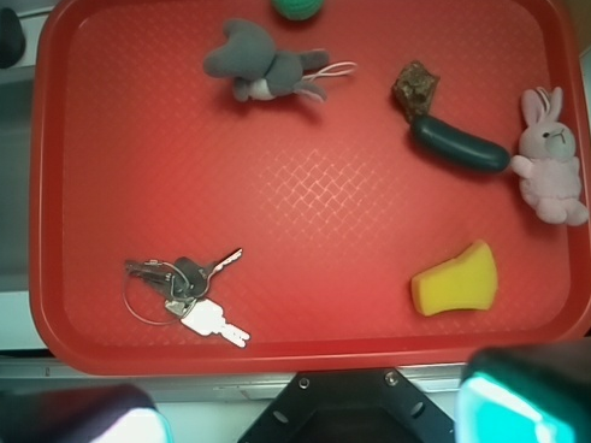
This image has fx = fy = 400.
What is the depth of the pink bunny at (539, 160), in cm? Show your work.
Real span ≈ 4.7 cm
Endpoints: (510, 166), (576, 153)
Span in the image = √((576 − 510)² + (166 − 153)²) = 67 px
Distance = focal length × real span ÷ span in the image = 400 × 4.7 ÷ 67 = 28.1 cm
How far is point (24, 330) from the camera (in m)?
0.282
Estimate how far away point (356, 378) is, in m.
0.272
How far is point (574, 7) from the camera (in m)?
0.286
